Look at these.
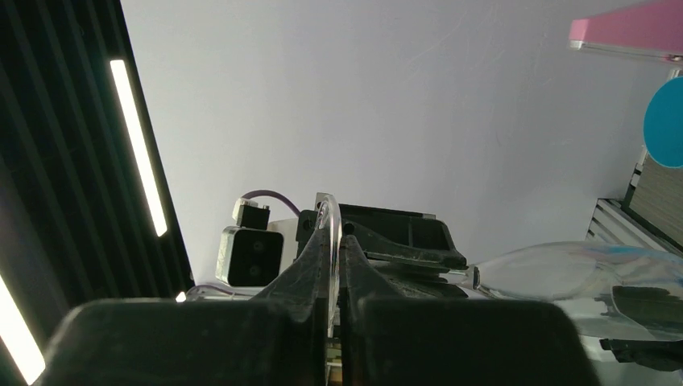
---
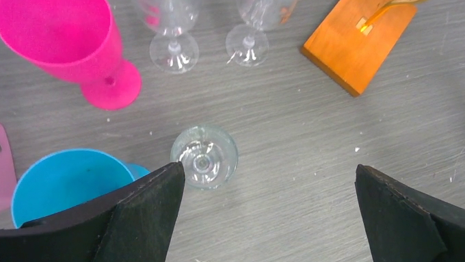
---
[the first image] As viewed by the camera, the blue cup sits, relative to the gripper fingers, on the right.
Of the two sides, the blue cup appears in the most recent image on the left.
